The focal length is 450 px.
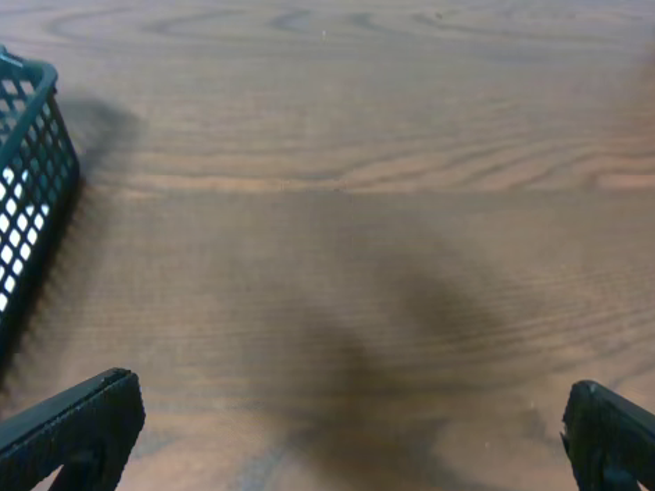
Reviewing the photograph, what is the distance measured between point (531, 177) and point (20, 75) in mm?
396

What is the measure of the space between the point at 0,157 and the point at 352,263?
221 millimetres

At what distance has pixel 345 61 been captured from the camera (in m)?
0.476

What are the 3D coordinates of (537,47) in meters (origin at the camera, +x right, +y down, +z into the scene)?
(0.243, -0.228, 0.507)

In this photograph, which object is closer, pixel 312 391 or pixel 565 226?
pixel 312 391

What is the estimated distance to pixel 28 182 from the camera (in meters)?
0.295

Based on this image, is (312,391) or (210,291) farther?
(210,291)

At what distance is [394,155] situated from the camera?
1.299 feet

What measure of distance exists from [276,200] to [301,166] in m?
0.044

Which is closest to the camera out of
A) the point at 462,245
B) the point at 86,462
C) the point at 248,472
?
the point at 86,462

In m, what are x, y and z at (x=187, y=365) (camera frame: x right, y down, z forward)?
(-0.086, 0.074, 0.283)

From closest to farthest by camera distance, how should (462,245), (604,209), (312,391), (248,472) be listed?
(248,472) < (312,391) < (462,245) < (604,209)

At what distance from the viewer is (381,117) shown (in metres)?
0.425

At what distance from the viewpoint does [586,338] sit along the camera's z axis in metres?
0.298

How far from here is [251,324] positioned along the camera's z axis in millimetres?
300

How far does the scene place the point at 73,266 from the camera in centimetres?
32.2

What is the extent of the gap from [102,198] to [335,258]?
0.188 m

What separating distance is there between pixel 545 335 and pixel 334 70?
326 mm

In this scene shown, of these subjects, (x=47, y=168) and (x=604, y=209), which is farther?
(x=604, y=209)

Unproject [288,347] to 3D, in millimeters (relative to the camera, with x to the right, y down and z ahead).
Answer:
(-25, 65, 291)

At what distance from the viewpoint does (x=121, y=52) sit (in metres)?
0.470

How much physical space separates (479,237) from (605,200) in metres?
0.126

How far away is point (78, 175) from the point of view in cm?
36.7
